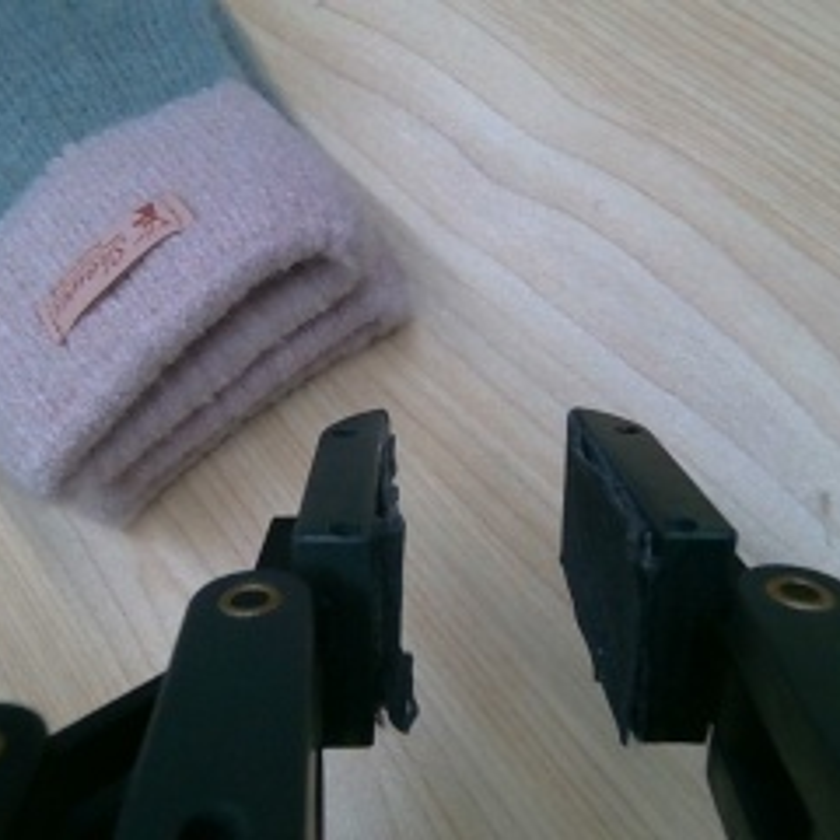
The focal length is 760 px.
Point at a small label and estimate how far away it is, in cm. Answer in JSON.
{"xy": [162, 218], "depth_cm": 14.0}
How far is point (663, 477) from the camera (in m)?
0.082
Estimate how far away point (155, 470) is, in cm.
14.6
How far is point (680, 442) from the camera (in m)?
0.145
